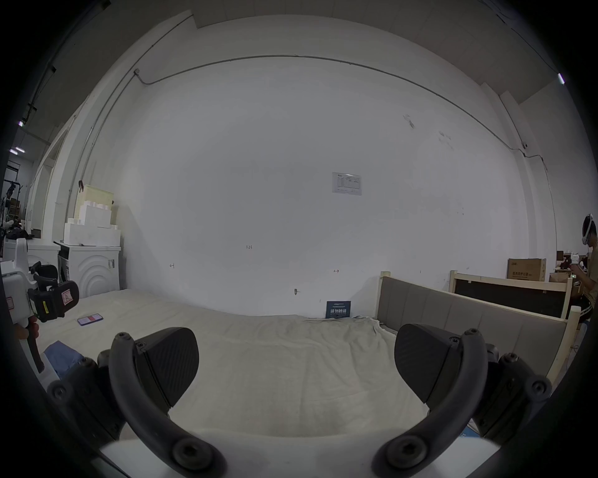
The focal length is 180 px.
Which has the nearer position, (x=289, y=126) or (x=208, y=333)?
(x=208, y=333)

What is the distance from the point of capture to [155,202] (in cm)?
116.4

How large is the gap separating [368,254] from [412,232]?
0.450 meters

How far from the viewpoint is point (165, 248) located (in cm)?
115.2

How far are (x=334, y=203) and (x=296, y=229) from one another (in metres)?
0.323

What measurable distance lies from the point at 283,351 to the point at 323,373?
0.218m

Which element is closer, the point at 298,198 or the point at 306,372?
the point at 306,372

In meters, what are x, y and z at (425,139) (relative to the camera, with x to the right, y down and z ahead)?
(1.285, -1.016, 1.313)

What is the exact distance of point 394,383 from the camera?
1.349ft

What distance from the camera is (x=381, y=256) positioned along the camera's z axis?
1220mm

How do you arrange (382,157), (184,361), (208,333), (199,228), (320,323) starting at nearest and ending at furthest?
(184,361) → (208,333) → (320,323) → (199,228) → (382,157)

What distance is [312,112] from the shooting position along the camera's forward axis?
4.144 feet

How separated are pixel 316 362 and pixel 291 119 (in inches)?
63.96

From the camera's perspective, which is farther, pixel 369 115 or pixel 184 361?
pixel 369 115

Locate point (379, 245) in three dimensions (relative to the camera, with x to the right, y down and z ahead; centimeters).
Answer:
(59.2, 4.3, 122.5)

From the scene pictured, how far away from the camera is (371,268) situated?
3.975ft

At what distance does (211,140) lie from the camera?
1208 mm

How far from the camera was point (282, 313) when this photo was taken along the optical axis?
1164mm

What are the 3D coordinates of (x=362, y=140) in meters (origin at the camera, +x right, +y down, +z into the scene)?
(0.525, -0.830, 1.269)

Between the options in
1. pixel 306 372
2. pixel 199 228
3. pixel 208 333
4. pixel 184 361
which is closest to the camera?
pixel 184 361

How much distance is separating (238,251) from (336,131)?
47.95 inches

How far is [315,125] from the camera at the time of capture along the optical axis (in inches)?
49.43

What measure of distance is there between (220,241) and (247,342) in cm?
72.5
